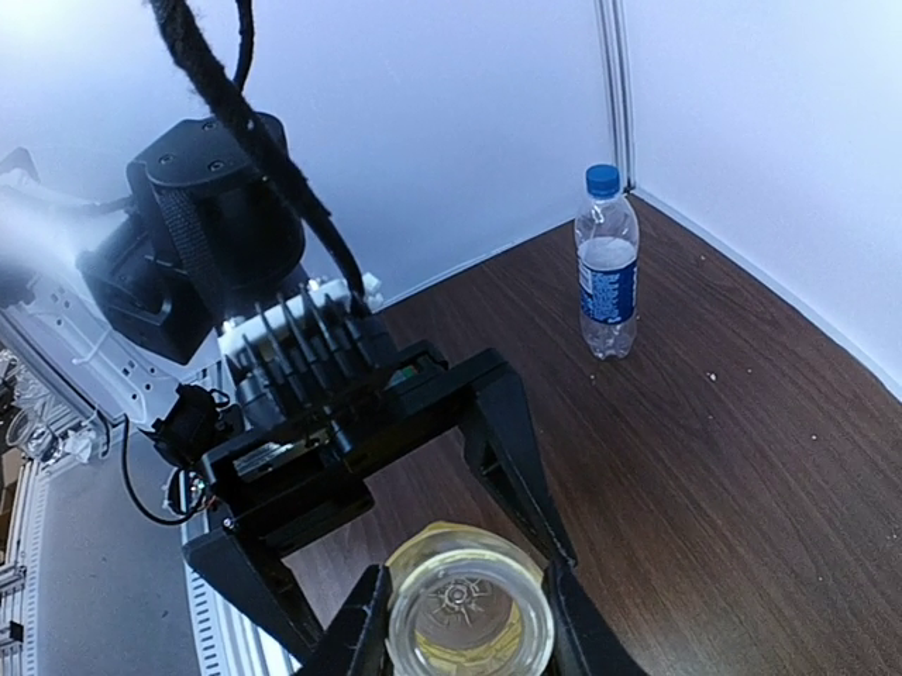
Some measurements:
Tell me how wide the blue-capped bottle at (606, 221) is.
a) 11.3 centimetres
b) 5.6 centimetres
b)
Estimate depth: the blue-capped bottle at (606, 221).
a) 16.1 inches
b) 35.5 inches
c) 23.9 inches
a)
